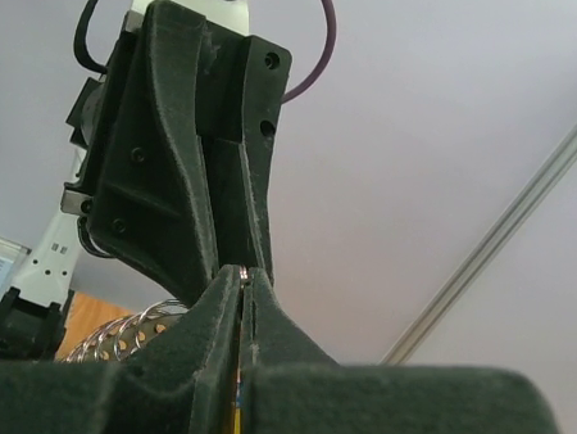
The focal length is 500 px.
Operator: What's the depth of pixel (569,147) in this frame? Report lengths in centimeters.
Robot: About 100 centimeters from the camera.
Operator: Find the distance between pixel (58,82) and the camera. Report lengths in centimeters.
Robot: Looks like 75 centimeters.
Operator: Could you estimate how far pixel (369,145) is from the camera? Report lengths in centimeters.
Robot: Roughly 92 centimeters from the viewpoint.
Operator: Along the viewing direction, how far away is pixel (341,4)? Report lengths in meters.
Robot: Around 0.79 meters.
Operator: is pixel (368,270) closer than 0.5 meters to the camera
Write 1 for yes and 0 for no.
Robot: 0
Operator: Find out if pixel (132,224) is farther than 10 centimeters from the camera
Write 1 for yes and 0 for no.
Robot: 1
